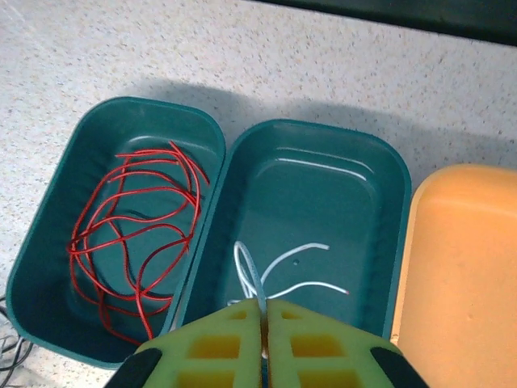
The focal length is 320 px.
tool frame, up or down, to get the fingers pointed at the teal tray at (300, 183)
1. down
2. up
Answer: 1. down
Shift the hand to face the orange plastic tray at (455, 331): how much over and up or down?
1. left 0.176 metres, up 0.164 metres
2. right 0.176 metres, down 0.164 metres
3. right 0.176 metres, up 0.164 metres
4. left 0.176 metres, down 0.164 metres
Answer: 2. right 0.176 metres, down 0.164 metres
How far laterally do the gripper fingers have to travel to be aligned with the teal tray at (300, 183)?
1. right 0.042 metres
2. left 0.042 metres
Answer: 1. right 0.042 metres
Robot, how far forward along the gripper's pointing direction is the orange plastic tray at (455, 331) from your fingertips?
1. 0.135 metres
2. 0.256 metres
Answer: 1. 0.135 metres
